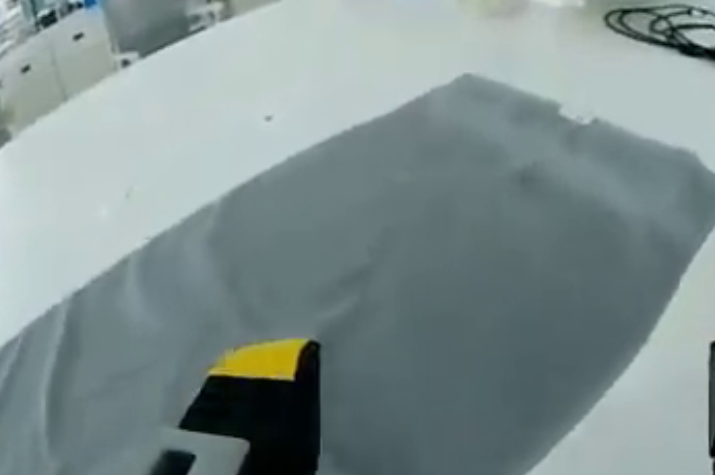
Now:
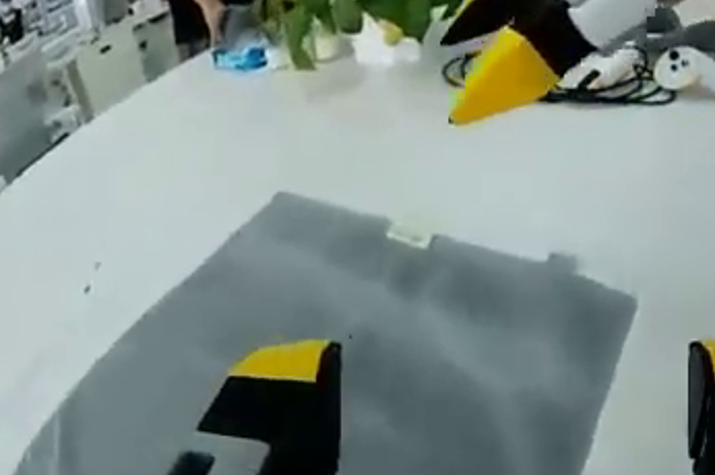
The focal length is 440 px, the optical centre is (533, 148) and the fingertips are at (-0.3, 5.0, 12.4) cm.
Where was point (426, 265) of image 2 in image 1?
[587, 135]
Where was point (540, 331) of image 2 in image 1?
[665, 189]
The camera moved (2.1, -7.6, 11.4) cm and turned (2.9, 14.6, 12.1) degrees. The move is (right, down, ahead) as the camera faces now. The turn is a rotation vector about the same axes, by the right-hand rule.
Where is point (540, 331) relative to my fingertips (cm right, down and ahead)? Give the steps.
In image 1: (665, 189)
Lens distortion: too large to triangulate
Depth by eye ≈ 25.9 cm
Right of the camera ≈ 0.4 cm
Down from the camera ≈ 11.5 cm
From the fingertips = (right, down, depth) − fingertips = (0.4, 11.5, 25.9) − (-0.3, 5.0, 12.4) = (0.7, 6.5, 13.5) cm
Between the fingers? no
